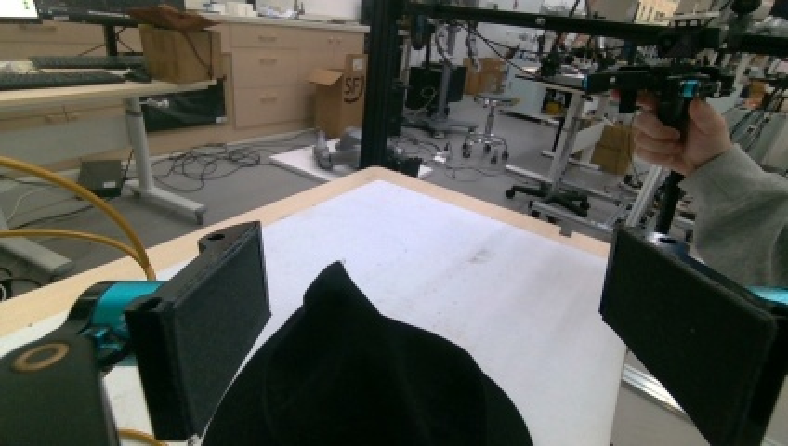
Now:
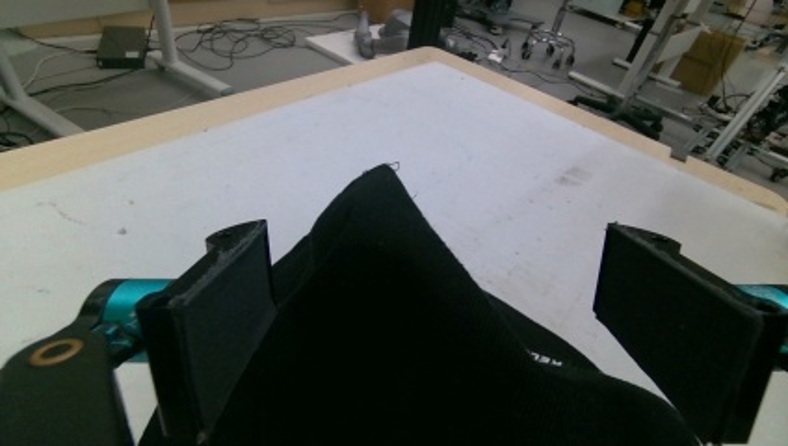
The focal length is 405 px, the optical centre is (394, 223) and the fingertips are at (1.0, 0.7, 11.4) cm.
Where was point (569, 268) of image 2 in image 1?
[476, 319]
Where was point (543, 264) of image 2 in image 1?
[457, 318]
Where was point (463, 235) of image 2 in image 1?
[401, 304]
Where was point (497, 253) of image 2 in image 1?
[425, 314]
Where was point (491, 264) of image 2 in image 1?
[421, 322]
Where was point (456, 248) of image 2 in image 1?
[396, 313]
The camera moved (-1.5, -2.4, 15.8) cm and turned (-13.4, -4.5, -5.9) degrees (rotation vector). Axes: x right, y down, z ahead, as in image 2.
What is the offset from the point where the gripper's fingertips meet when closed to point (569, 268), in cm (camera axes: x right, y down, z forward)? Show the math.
Same point in image 1: (476, 319)
Lens distortion: small
Corrected for the turn = (476, 319) rotated by (13.4, 4.5, 5.9) degrees = (501, 233)
Shift in x = 501 - 569 = -68 px
Pixels from centre = 501 - 394 = 107 px
Depth = (focal length · move right - pixels from centre · move ahead) / shift = (405 · (-1.5) - 107 · 15.8) / (-68) = (-607.5 - 1690.6) / (-68) = -2298.1 / (-68) = 33.8 cm
Right of the camera = (x - centre x) · depth / focal length = (569 - 394) · 33.8 / 405 = 14.6 cm
Down from the camera = (y - centre y) · depth / focal length = (268 - 223) · 33.8 / 405 = 3.8 cm
From the fingertips = (right, down, depth) - fingertips = (14.6, 3.8, 33.8) - (1.0, 0.7, 11.4) = (13.6, 3.1, 22.4) cm
Between the fingers? no
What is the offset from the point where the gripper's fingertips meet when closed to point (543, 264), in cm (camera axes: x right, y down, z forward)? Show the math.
Same point in image 1: (457, 318)
Lens distortion: small
Corrected for the turn = (457, 318) rotated by (13.4, 4.5, 5.9) degrees = (483, 230)
Shift in x = 483 - 543 = -60 px
Pixels from centre = 483 - 394 = 89 px
Depth = (focal length · move right - pixels from centre · move ahead) / shift = (405 · (-1.5) - 89 · 15.8) / (-60) = (-607.5 - 1406.2) / (-60) = -2013.7 / (-60) = 33.6 cm
Right of the camera = (x - centre x) · depth / focal length = (543 - 394) · 33.6 / 405 = 12.4 cm
Down from the camera = (y - centre y) · depth / focal length = (264 - 223) · 33.6 / 405 = 3.4 cm
From the fingertips = (right, down, depth) - fingertips = (12.4, 3.4, 33.6) - (1.0, 0.7, 11.4) = (11.4, 2.7, 22.2) cm
Between the fingers? no
